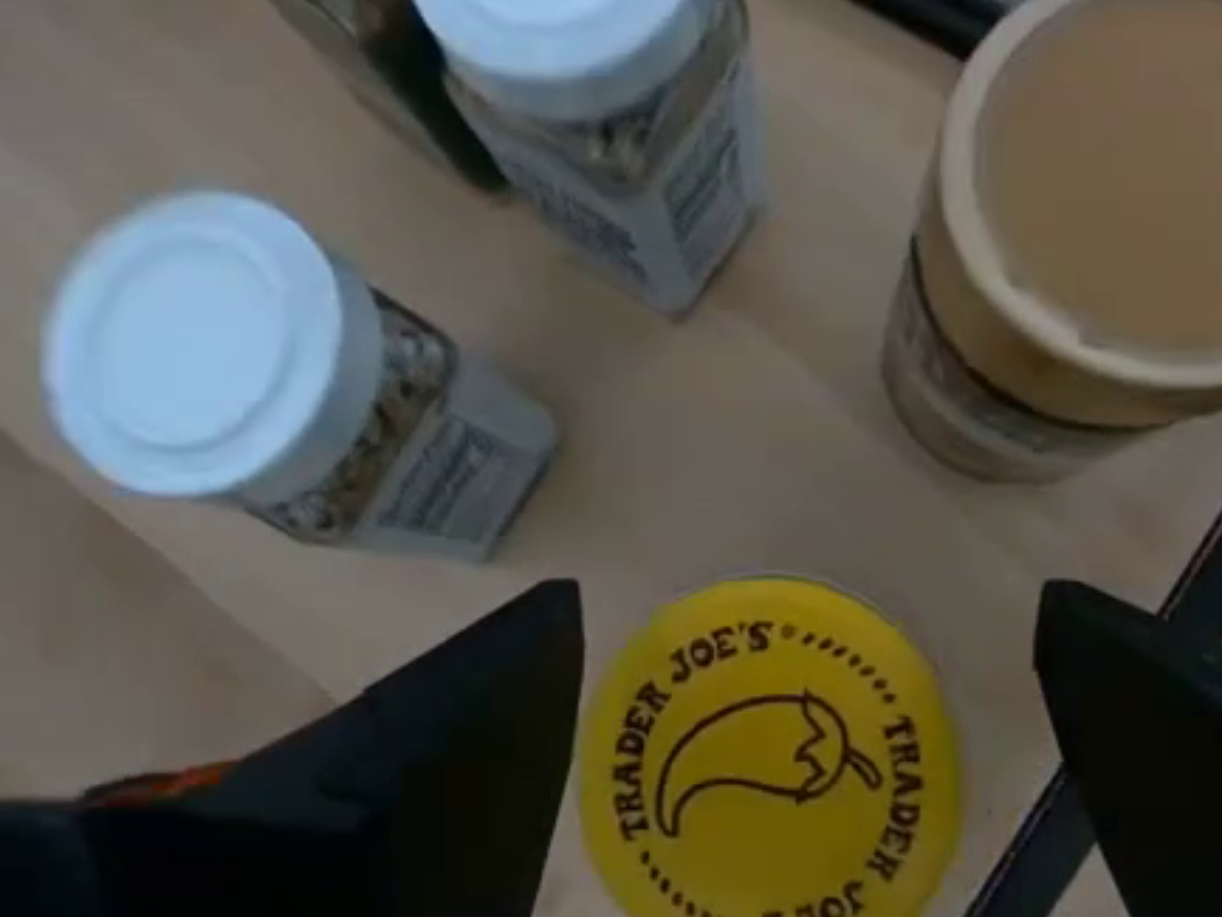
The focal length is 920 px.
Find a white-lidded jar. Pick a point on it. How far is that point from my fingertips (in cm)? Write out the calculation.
Where the fingertips would meet: at (814, 617), depth: about 10.9 cm
White-lidded jar: at (255, 387), depth: about 12.5 cm
Forward = object depth - fingertip depth = 12.5 - 10.9 = 1.6 cm
Right of the fingertips: about -7.5 cm
Down from the fingertips: about -2.9 cm
Straight-line distance = sqrt(forward^2 + right^2 + down^2) = sqrt(1.6^2 + (-7.5)^2 + (-2.9)^2) = 8.2 cm
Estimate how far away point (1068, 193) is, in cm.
11.5
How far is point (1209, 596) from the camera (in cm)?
18.1
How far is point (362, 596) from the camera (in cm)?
22.8
